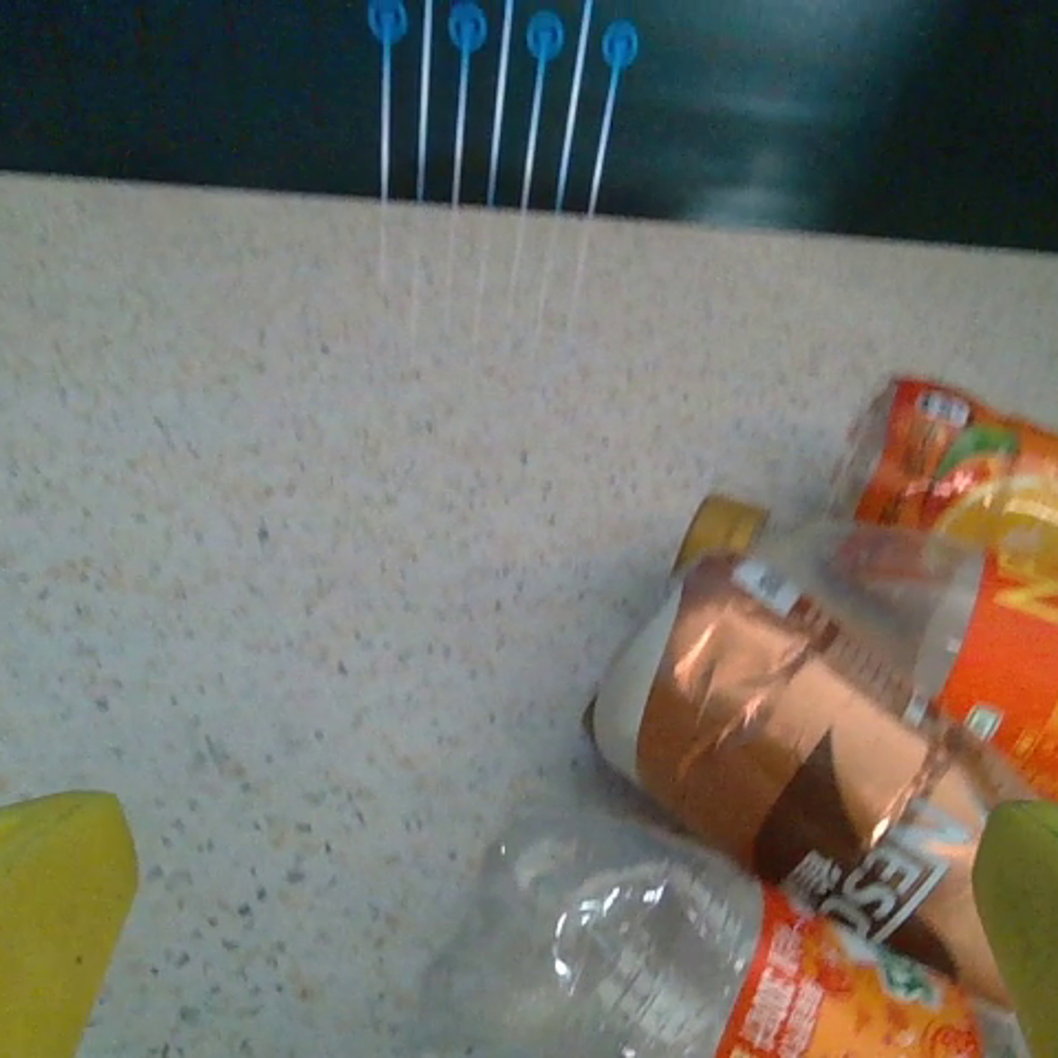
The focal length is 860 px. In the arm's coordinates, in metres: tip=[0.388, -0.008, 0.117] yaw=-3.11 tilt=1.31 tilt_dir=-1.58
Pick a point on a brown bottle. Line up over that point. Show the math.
Brown bottle: pixel (783, 752)
Where the gripper would land: (495, 1029)
Offset right in the image ~ 0.054 m
Offset up in the image ~ 0.051 m
Image right, in the arm's axes = (cos(yaw), sin(yaw)) = (cos(-3.11), sin(-3.11)) = (-1.000, -0.032)
Image up, in the arm's axes = (-sin(yaw), cos(yaw)) = (0.032, -1.000)
Move = offset right * image right + offset up * image up = 0.054 * (-1.000, -0.032) + 0.051 * (0.032, -1.000) = (-0.052, -0.053) m
New position = tip + move = (0.388, -0.008) + (-0.052, -0.053) = (0.336, -0.061) m
Distance to move = sqrt((-0.052)**2 + (-0.053)**2) = 0.074 m
Already lined up (within 0.02 m)? 0.074 >= 0.02, so no
